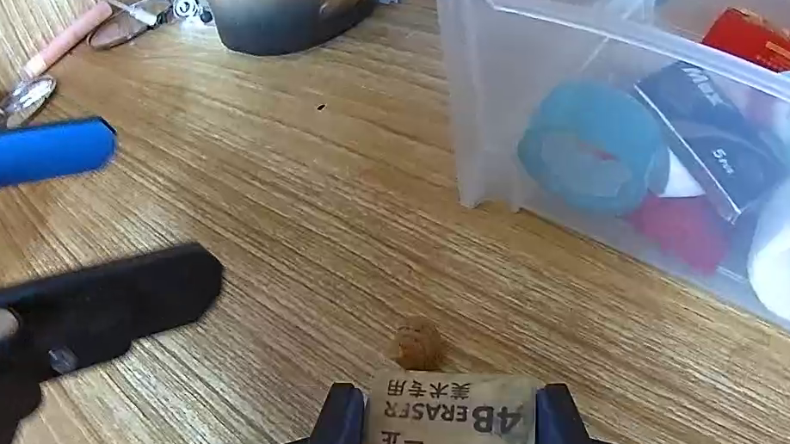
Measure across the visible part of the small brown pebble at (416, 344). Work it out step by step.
Physical span ≈ 1.4 cm
Edge pixels: (391, 344), (444, 344)
Span in the image = 444 − 391 = 53 px
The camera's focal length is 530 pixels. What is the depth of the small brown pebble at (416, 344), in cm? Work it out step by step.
Depth = focal length × physical span / span in the image = 530 × 1.4 / 53 = 14.0 cm
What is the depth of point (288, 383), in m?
0.140
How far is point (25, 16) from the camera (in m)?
0.263
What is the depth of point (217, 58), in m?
0.256
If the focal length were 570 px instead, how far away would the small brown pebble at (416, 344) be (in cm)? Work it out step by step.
Depth = focal length × physical span / span in the image = 570 × 1.4 / 53 = 15.1 cm
